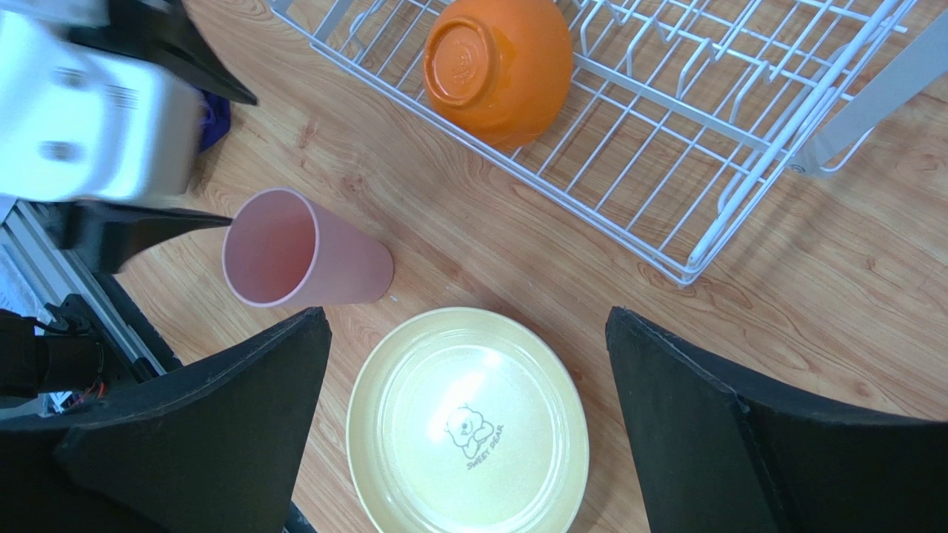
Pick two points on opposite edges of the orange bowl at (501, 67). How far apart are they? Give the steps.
Real size ≈ 10.1 cm
Edge pixels: (424, 76), (571, 76)
Size in pixels = 571 − 424 = 147 px
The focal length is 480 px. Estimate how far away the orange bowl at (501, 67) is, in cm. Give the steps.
Depth = focal length × real size / size in pixels = 480 × 10.1 / 147 = 33.0 cm
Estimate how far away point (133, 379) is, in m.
0.541
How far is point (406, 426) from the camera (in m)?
0.404
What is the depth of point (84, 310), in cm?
58.5
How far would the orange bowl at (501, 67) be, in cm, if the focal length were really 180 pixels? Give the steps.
Depth = focal length × real size / size in pixels = 180 × 10.1 / 147 = 12.4 cm
